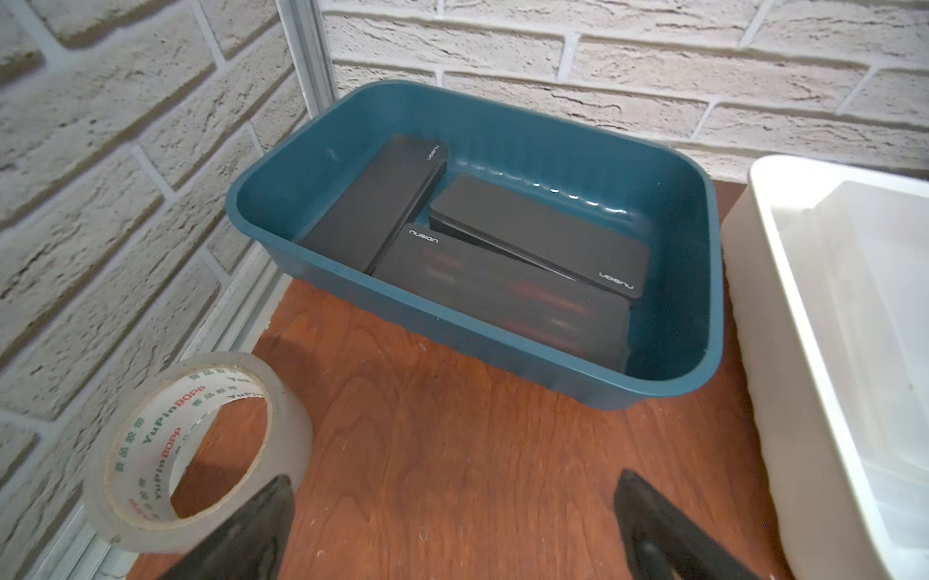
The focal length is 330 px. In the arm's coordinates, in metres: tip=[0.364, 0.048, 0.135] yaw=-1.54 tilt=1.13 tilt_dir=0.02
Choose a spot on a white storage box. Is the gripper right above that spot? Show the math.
White storage box: pixel (754, 326)
Going straight down, the gripper lands at: (453, 527)
Offset right in the image ≈ 0.228 m
Offset up in the image ≈ 0.117 m
Image right, in the arm's axes = (cos(yaw), sin(yaw)) = (cos(-1.54), sin(-1.54)) = (0.031, -1.000)
Image up, in the arm's axes = (-sin(yaw), cos(yaw)) = (1.000, 0.031)
Move = offset right × image right + offset up × image up = 0.228 × (0.031, -1.000) + 0.117 × (1.000, 0.031) = (0.124, -0.224) m
New position = tip + move = (0.364, 0.048) + (0.124, -0.224) = (0.488, -0.176) m
Distance to move = √(0.124² + (-0.224)²) = 0.256 m
Lined up (within 0.02 m)? 0.256 ≥ 0.02, so no
